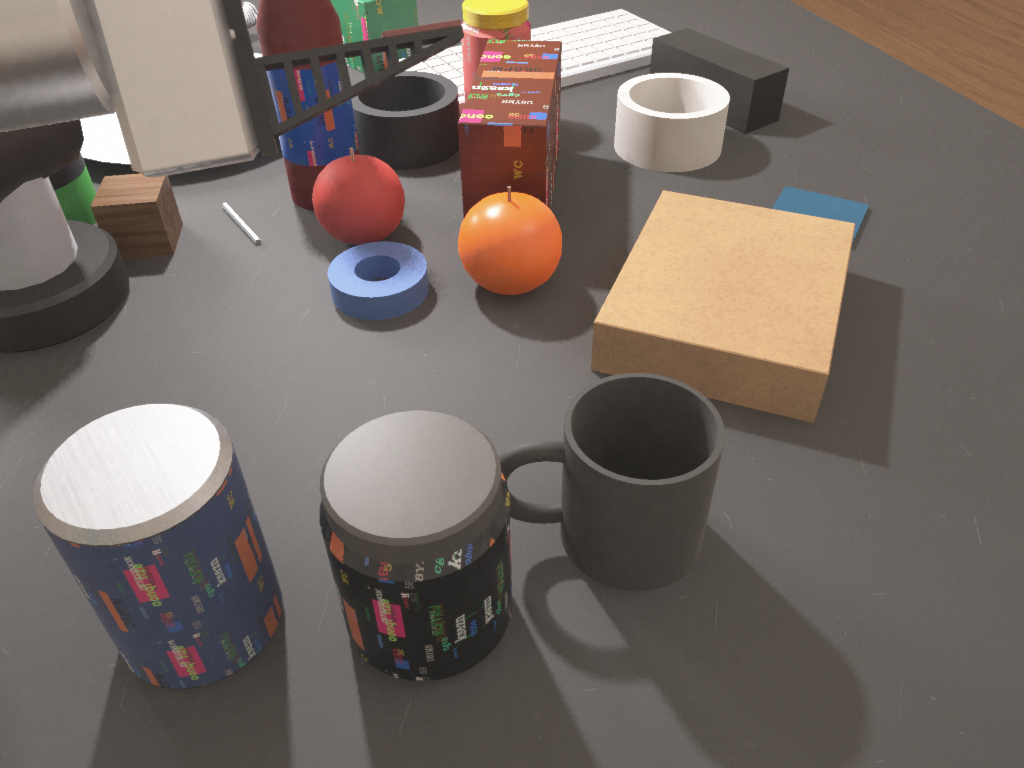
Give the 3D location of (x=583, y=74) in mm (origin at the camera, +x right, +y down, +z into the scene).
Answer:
(73, -315, 861)

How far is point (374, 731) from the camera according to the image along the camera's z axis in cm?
36.0

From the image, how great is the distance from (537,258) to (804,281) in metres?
0.17

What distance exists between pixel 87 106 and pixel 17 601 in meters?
0.25

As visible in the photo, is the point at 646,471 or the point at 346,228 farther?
the point at 346,228

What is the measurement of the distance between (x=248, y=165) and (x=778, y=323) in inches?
19.09

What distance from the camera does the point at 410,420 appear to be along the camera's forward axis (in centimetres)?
35.8

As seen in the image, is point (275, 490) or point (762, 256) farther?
point (762, 256)

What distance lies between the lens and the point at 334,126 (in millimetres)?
643

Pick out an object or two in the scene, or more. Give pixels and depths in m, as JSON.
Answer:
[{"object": "cube", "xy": [138, 215], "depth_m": 0.613}]

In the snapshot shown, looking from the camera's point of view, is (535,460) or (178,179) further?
(178,179)

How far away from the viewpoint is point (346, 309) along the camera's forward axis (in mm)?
576

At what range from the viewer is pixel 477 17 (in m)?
0.70

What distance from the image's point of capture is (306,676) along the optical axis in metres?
0.38

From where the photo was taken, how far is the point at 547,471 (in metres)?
0.47

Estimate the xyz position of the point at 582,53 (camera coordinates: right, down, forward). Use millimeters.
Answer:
(74, -347, 889)

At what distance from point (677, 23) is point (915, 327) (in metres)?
0.59

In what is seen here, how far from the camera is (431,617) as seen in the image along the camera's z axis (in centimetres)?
33.8
